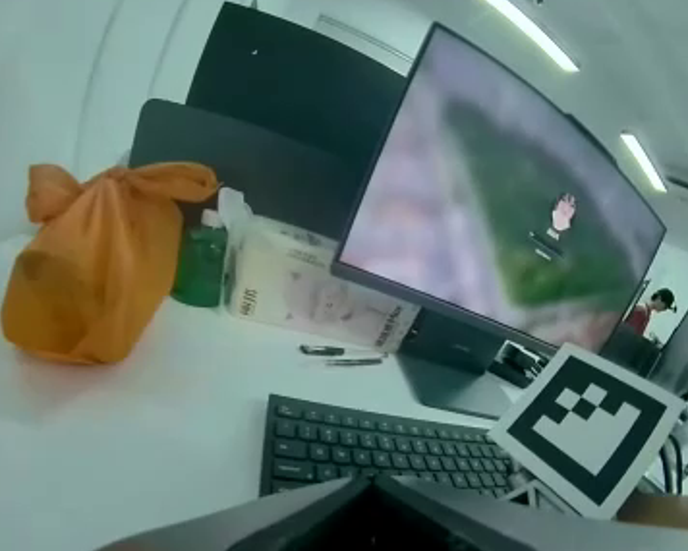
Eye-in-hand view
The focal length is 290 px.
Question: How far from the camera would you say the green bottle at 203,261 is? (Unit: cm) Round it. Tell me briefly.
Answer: Depth: 38 cm.

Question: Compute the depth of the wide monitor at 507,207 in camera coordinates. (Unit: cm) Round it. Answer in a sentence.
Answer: The camera is 35 cm from the wide monitor at 507,207.

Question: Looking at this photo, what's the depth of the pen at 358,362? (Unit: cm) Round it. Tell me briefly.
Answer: Maybe 40 cm.

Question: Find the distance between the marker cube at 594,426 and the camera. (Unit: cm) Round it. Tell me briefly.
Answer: Roughly 8 cm from the viewpoint.

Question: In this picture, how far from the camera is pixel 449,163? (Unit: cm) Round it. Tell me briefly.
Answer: Looks like 33 cm.

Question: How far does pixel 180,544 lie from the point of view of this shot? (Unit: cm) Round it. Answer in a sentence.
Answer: Its depth is about 5 cm.

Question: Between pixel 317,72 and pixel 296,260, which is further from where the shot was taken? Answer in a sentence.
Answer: The more distant is pixel 317,72.

